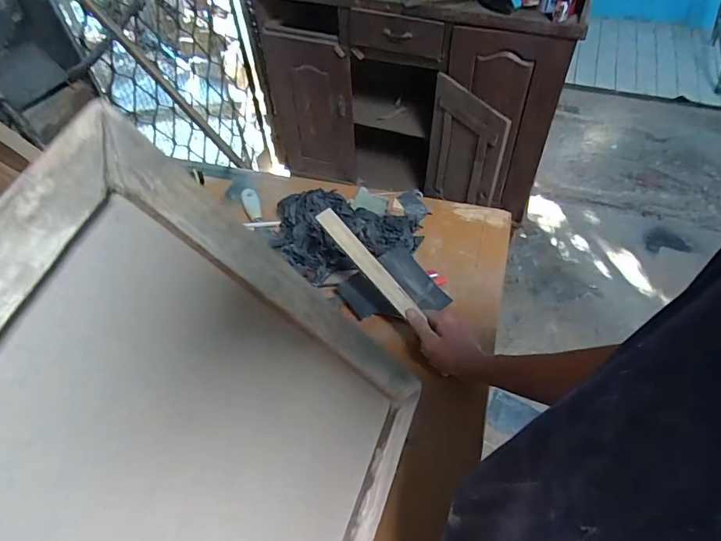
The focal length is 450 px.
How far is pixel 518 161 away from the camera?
1.553 metres

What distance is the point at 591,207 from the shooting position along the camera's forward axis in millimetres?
1967

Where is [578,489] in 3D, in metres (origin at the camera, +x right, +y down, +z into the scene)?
(0.113, 0.113, 0.227)

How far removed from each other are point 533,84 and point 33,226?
1394mm

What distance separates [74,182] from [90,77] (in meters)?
1.089

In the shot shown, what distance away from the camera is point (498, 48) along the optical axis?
123.1 cm

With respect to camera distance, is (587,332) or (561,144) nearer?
(587,332)

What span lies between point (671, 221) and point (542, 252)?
614mm

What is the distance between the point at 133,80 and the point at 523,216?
1383 mm

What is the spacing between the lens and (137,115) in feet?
4.529

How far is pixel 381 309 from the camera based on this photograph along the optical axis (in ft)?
2.317

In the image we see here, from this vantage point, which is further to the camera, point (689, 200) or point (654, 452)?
point (689, 200)

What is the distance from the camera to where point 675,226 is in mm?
1866

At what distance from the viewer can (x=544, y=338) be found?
62.26 inches

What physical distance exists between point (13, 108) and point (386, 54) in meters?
0.943

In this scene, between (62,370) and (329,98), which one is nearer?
(62,370)

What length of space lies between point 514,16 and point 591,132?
1362mm

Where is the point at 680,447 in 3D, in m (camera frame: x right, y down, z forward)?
(0.135, 0.074, 0.184)

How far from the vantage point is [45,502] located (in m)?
0.180

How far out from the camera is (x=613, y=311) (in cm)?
157.6

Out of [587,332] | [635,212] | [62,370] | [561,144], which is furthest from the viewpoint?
[561,144]

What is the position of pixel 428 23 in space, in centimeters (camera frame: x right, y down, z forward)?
(19.0, -68.4, 123.5)

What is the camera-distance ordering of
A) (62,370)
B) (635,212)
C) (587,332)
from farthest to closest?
1. (635,212)
2. (587,332)
3. (62,370)
